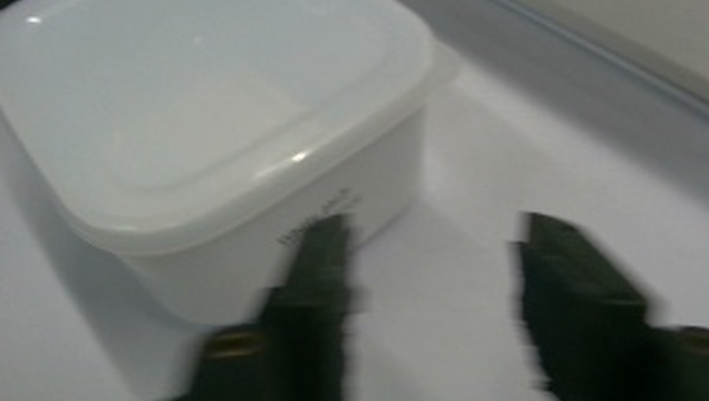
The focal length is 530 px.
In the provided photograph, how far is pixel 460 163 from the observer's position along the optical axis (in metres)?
0.211

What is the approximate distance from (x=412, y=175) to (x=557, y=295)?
4.34 inches

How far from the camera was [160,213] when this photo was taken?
0.127 m

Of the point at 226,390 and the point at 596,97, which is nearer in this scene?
the point at 226,390

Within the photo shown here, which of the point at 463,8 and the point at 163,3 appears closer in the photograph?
the point at 163,3

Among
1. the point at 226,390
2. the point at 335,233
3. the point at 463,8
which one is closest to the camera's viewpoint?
the point at 226,390

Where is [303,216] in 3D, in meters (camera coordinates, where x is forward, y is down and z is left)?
(0.154, 0.005, 0.014)

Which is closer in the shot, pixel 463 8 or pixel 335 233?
pixel 335 233

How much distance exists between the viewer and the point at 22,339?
0.599ft

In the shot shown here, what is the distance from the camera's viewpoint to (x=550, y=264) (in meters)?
0.080

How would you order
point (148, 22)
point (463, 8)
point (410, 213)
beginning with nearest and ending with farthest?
point (148, 22) → point (410, 213) → point (463, 8)

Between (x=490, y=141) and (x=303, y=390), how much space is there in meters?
0.163

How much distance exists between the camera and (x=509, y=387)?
0.155 m

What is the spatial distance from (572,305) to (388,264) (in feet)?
0.376

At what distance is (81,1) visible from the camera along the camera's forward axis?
0.178 metres

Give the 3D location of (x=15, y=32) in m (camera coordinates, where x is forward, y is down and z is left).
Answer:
(0.173, -0.052, 0.105)

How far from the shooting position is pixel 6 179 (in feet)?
0.746

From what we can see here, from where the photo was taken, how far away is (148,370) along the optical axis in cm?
17.1

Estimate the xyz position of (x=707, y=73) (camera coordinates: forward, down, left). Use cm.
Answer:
(20.5, -5.2, -14.3)

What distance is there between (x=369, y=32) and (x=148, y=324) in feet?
0.395

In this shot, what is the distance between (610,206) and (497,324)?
0.218 ft

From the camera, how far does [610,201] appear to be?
0.192 meters

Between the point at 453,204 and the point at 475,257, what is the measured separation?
25 mm
